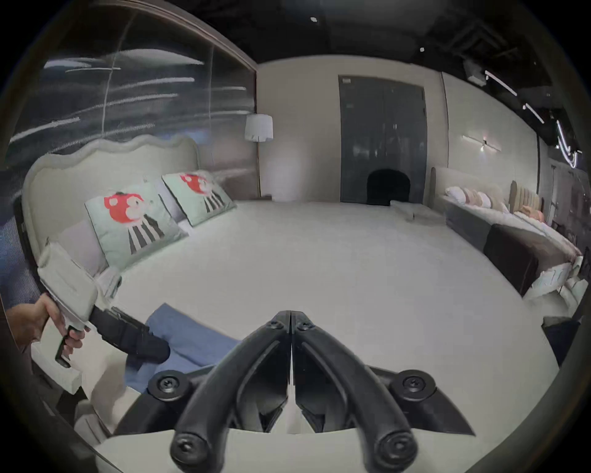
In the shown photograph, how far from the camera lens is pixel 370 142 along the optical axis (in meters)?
2.285

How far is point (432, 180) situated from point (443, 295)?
2.775 m

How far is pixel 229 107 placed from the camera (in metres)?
1.781

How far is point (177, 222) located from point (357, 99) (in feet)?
9.378

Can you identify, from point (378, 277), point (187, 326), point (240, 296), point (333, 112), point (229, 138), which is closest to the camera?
point (187, 326)

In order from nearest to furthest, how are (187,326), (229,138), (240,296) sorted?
(187,326), (240,296), (229,138)

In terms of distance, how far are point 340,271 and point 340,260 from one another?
58 mm

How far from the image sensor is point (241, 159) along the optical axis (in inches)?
88.97

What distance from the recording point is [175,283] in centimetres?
42.4

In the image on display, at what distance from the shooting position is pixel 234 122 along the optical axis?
6.435ft

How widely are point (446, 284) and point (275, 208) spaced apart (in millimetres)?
995

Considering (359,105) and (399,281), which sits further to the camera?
(359,105)

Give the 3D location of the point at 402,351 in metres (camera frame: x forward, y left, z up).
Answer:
(0.230, -0.189, -0.201)

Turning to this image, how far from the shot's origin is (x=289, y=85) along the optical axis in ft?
7.034

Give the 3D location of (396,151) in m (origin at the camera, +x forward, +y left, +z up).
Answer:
(2.235, -1.569, 1.353)

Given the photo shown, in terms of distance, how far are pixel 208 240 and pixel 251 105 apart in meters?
2.711

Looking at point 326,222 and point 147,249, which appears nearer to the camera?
point 147,249

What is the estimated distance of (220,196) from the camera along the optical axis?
1.094 meters

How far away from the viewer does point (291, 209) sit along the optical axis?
43.21 inches

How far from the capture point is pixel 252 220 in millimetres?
914

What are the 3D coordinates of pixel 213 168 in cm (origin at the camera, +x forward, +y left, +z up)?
(168.6, 90.2, 75.8)

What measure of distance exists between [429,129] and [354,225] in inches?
107.92

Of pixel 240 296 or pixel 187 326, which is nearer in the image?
pixel 187 326
